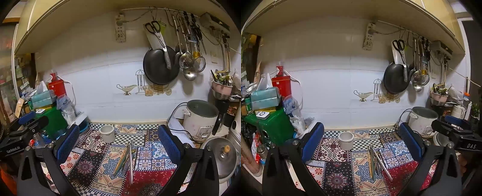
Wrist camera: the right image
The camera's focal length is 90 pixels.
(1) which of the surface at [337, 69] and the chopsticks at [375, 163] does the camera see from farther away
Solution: the surface at [337, 69]
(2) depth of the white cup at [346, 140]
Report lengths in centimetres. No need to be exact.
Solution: ~47 centimetres
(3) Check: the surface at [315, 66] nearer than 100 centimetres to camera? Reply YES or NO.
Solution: YES
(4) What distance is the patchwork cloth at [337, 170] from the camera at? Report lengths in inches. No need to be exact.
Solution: ~13 inches
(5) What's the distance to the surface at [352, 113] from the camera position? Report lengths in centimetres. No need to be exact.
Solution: ~65 centimetres
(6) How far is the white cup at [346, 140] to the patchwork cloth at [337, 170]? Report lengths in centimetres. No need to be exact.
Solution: ~18 centimetres
